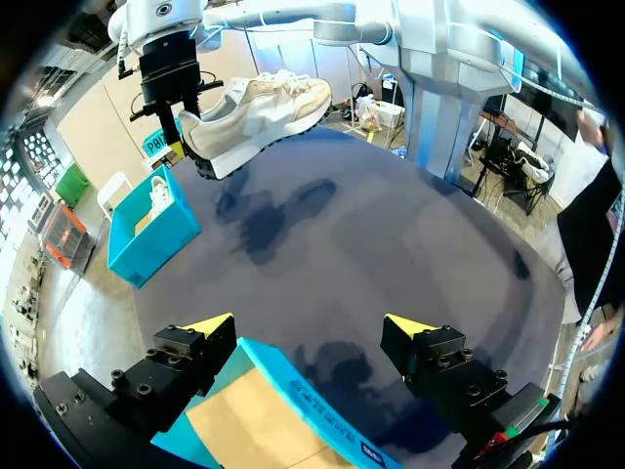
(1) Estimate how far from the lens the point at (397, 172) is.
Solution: 568 mm
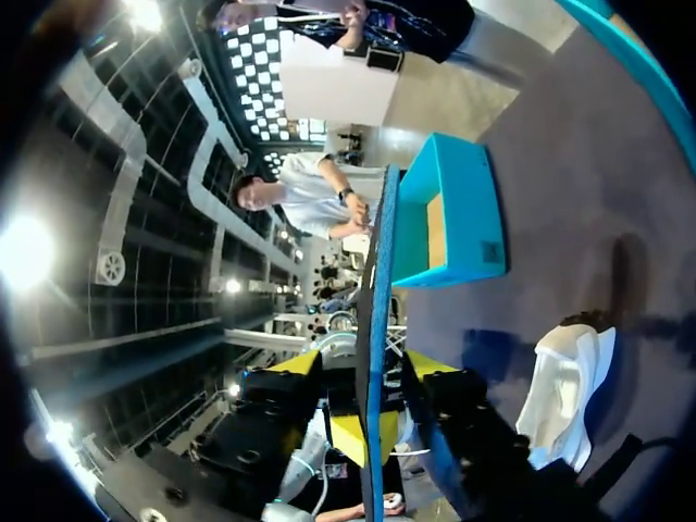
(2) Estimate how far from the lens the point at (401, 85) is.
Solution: 3601 mm
